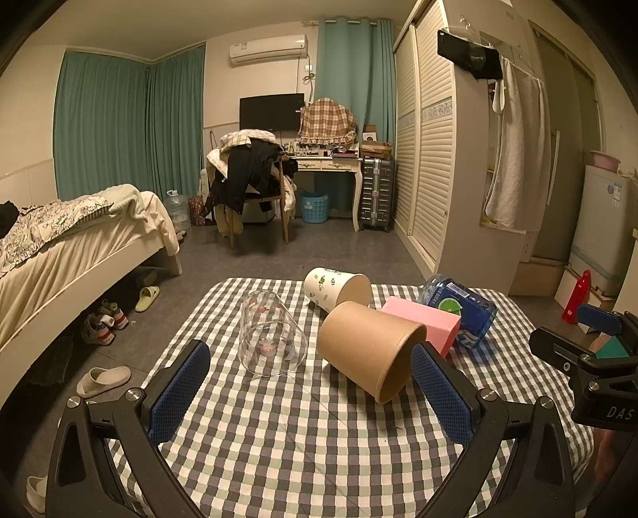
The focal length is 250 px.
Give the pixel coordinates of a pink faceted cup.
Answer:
(426, 320)

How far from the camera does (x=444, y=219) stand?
4.063 ft

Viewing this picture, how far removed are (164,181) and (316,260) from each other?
8.731 ft

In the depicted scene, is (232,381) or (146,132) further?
(146,132)

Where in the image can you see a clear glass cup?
[273, 339]

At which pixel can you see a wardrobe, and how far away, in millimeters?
(435, 159), 1347 millimeters

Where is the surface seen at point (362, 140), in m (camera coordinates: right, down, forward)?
(0.550, -1.389, 2.276)

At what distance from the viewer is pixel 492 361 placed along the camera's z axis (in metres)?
0.252

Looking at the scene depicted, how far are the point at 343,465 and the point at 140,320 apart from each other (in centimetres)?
133.6

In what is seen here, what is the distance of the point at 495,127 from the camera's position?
0.842 m

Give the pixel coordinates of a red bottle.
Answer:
(576,297)

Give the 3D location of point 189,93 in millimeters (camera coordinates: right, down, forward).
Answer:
(-1572, -2336, 2274)

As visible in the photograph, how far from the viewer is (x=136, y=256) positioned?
1098 millimetres

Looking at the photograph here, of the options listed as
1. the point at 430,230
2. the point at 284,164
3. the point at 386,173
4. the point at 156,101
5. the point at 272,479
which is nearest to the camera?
the point at 272,479

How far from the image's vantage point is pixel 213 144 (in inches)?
101.13

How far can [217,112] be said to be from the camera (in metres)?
2.371

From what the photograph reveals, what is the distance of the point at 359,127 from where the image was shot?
7.390ft

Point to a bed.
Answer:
(80, 247)

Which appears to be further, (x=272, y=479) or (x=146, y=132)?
(x=146, y=132)

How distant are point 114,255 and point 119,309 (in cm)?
29.9

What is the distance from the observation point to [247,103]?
2228 millimetres

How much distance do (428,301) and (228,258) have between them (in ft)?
5.578

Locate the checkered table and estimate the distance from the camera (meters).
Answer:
(303, 446), 0.178 meters
